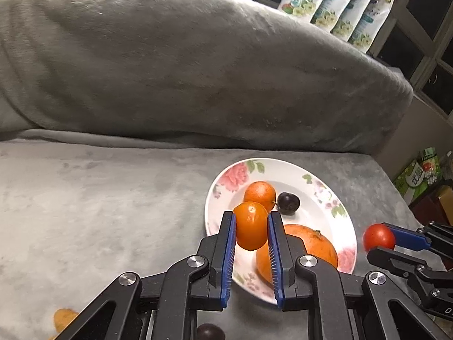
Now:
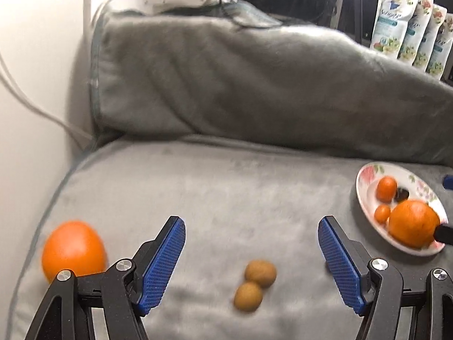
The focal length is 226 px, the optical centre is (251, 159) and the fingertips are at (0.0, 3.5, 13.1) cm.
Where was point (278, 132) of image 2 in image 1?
[117, 119]
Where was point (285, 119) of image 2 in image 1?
[119, 102]
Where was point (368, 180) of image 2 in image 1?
[234, 185]
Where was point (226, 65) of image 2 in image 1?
[43, 39]
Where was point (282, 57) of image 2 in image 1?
[106, 18]
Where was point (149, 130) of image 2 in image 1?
out of view
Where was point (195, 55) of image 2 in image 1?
[18, 32]
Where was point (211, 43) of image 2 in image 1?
[32, 14]
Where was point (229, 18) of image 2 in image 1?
out of view
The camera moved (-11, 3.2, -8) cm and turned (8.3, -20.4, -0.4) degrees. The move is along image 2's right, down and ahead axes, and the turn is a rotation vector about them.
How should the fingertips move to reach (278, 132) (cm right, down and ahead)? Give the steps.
In image 1: (117, 119)
Lens distortion: too large to triangulate
Depth by eye: about 35.8 cm
Right of the camera = (x - centre x) * depth / focal length = (278 - 251) * 35.8 / 226 = 4.3 cm
Down from the camera = (y - centre y) * depth / focal length = (132 - 159) * 35.8 / 226 = -4.3 cm
From the fingertips = (right, down, depth) - fingertips = (4.3, -4.3, 35.8) - (0.0, 3.5, 13.1) = (4.3, -7.8, 22.7) cm
Would the fingertips close on that exact spot? no
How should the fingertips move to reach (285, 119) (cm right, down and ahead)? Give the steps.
In image 1: (119, 102)
Lens distortion: too large to triangulate
Depth by eye: about 33.9 cm
Right of the camera = (x - centre x) * depth / focal length = (285 - 251) * 33.9 / 226 = 5.1 cm
Down from the camera = (y - centre y) * depth / focal length = (119 - 159) * 33.9 / 226 = -6.0 cm
From the fingertips = (right, down, depth) - fingertips = (5.1, -6.0, 33.9) - (0.0, 3.5, 13.1) = (5.1, -9.5, 20.8) cm
Would the fingertips close on that exact spot? no
